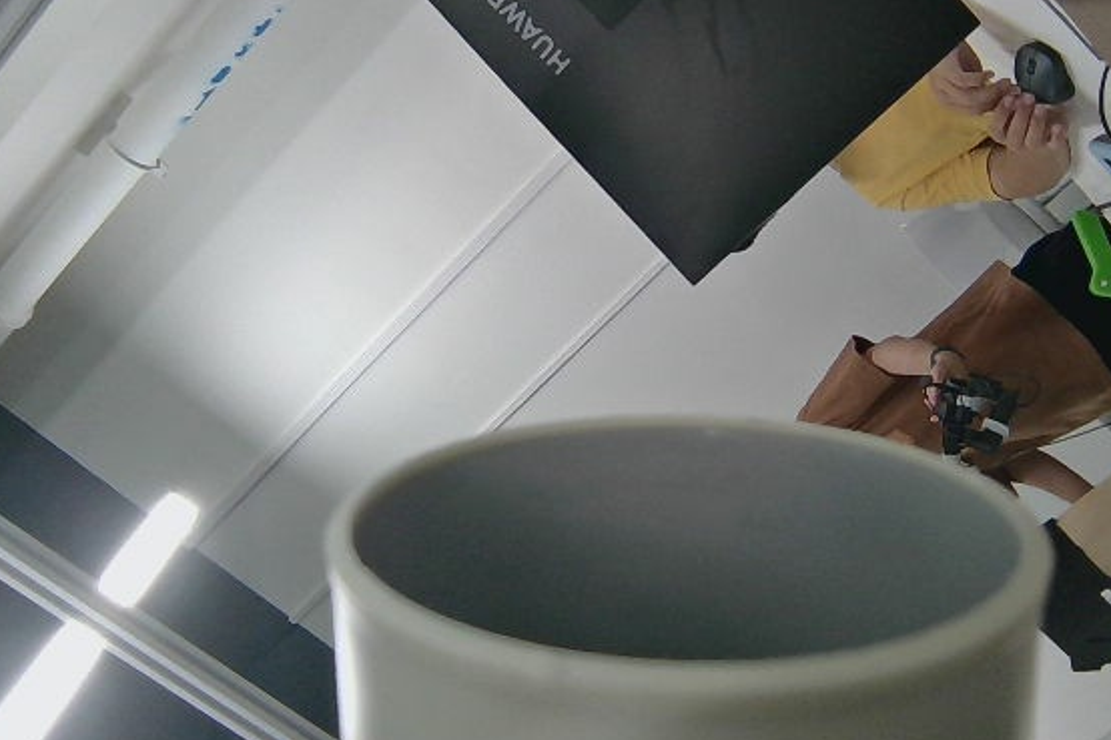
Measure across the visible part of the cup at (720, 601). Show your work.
Physical size ≈ 8.3 cm
Edge pixels: (333, 601), (1041, 601)
Size in pixels = 1041 − 333 = 708 px
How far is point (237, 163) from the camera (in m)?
2.659
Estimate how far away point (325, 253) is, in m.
2.734
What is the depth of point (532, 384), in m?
2.854
